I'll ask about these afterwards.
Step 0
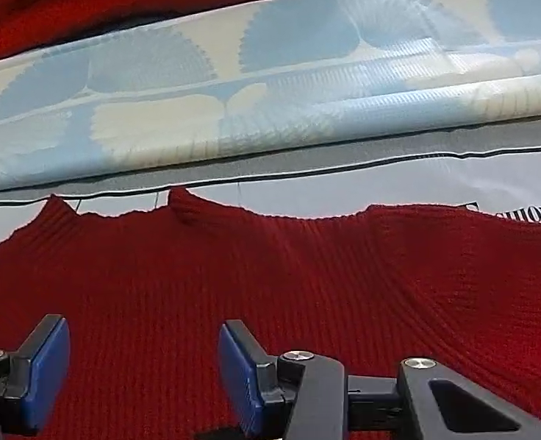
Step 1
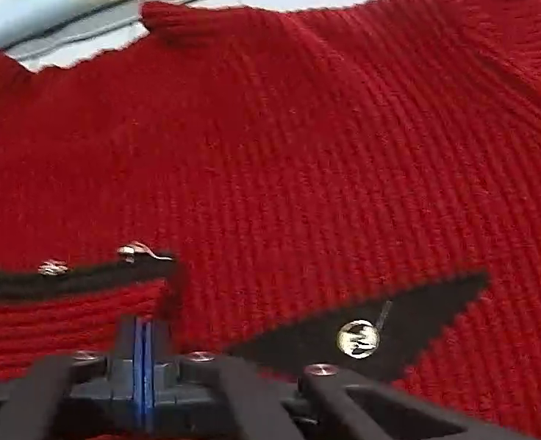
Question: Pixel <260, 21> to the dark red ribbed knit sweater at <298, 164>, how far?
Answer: 80 millimetres

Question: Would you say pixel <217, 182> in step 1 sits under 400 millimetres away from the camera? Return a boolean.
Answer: true

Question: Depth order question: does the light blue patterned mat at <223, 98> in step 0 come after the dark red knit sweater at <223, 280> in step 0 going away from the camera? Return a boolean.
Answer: true

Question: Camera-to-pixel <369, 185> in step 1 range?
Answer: 194 millimetres

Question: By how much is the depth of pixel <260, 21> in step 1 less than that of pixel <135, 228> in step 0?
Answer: 152 millimetres

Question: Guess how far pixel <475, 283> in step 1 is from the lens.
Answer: 166 millimetres

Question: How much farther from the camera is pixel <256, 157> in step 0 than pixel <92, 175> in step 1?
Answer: 228 millimetres

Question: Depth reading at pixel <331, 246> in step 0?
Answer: 360 millimetres

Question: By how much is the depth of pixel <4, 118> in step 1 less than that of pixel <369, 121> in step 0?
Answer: 194 millimetres

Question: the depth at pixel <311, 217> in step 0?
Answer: 401 millimetres

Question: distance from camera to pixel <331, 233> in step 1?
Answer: 188 millimetres

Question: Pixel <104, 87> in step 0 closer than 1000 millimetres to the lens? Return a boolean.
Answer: true

